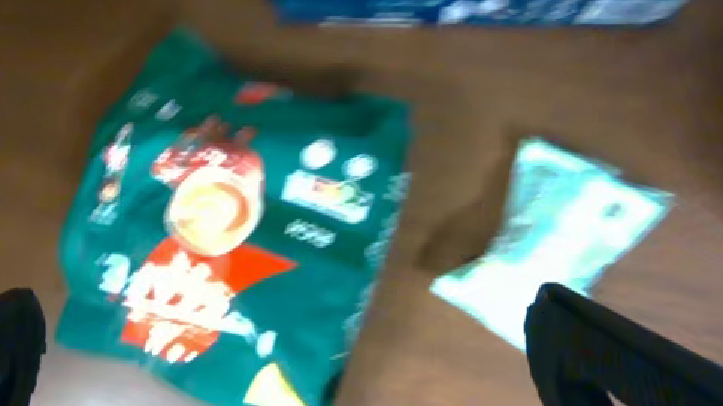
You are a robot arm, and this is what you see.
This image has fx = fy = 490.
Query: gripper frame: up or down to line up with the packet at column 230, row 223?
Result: The gripper should go down.
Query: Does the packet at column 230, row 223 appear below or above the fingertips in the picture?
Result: In the picture, the packet at column 230, row 223 is above the fingertips.
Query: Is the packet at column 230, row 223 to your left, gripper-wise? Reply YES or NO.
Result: YES
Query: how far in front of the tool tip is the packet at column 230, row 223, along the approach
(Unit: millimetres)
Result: 171 millimetres in the pointing direction.
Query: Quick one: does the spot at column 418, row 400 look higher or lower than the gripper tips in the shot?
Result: The spot at column 418, row 400 is lower in the shot.
